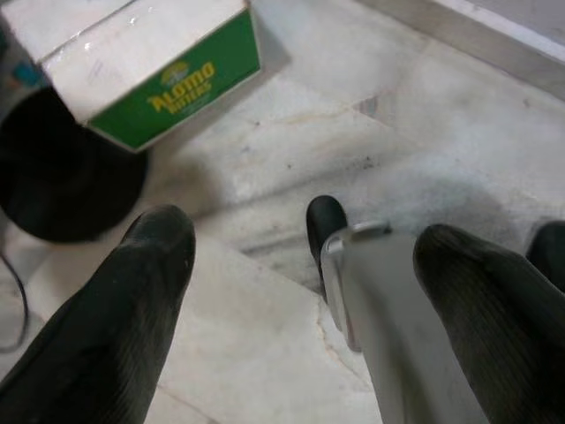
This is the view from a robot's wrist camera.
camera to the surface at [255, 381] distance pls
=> About 63.2 centimetres from the camera.
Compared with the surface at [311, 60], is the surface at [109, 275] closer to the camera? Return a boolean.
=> True
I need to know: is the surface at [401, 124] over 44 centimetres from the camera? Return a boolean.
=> True
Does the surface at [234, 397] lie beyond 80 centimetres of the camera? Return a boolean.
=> False
